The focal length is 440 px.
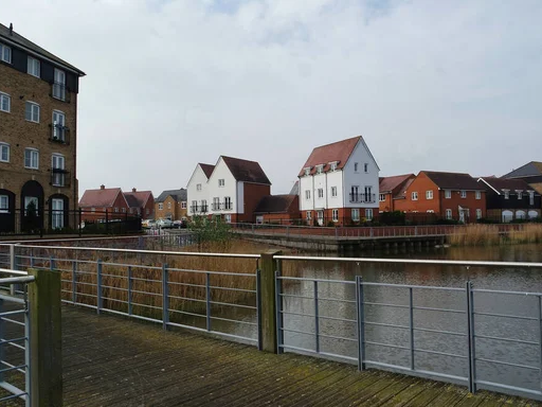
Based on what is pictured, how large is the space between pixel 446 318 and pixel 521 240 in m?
32.0

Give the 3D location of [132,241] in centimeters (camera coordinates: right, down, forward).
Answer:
(-628, 171, 1992)

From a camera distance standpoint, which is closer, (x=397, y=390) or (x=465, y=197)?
(x=397, y=390)

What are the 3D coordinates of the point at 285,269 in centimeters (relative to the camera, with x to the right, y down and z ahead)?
(62, 288, 1896)

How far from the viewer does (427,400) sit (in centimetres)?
391

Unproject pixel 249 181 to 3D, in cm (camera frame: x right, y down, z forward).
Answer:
(-281, -282, 5670)

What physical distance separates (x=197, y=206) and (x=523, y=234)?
40.5 metres

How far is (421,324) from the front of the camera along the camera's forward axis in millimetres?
10323

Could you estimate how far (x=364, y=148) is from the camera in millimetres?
51156

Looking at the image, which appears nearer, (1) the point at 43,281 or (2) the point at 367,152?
(1) the point at 43,281

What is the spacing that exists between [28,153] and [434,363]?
25.1 m

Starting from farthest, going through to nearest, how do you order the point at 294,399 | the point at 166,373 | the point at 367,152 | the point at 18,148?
the point at 367,152
the point at 18,148
the point at 166,373
the point at 294,399

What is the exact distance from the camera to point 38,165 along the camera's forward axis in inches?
1021

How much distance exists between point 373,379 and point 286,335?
5263 millimetres

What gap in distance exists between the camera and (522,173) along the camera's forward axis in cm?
7164

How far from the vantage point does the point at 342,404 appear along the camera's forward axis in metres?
3.88

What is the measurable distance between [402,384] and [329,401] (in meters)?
0.85

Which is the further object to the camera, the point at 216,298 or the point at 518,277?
the point at 518,277

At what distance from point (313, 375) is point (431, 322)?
6976mm

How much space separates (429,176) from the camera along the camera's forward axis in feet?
183

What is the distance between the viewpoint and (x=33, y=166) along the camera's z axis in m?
25.6

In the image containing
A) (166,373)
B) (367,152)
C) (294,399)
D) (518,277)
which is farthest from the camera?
(367,152)

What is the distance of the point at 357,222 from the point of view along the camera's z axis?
4503cm
